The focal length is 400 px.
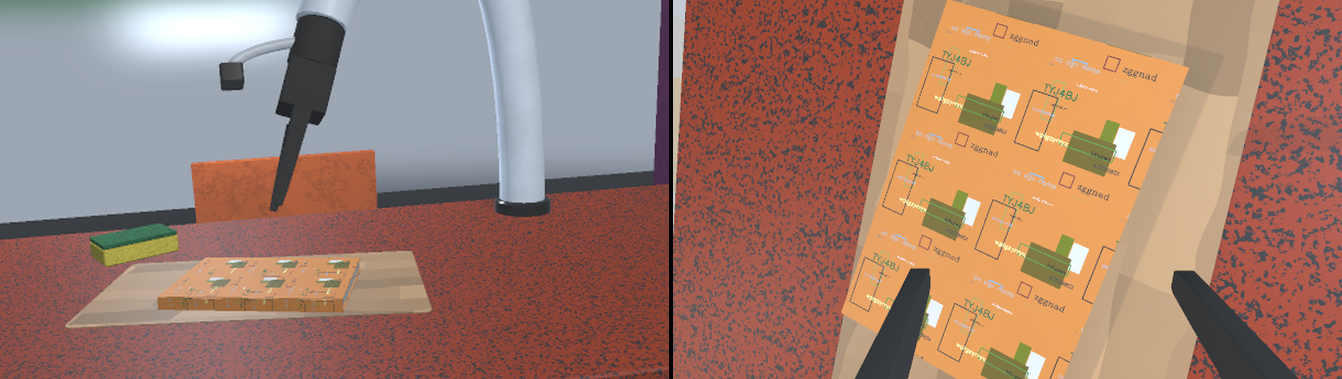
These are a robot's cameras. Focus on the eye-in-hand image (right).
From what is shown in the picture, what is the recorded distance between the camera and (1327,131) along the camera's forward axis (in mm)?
198

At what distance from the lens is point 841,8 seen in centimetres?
27.1

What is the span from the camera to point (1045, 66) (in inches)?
8.60

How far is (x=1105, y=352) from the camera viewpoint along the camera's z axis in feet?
0.755

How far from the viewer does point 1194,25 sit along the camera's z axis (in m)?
0.211

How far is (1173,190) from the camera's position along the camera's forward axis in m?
0.217

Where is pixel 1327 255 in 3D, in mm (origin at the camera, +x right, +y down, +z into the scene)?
(158, 32, 200)

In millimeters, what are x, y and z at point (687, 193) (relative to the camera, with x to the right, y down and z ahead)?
(-254, 3, 315)

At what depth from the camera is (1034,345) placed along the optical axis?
22.6 cm

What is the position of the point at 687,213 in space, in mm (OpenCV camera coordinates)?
(-254, 19, 316)

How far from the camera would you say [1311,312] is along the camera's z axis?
203 mm

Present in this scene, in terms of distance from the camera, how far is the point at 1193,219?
215mm
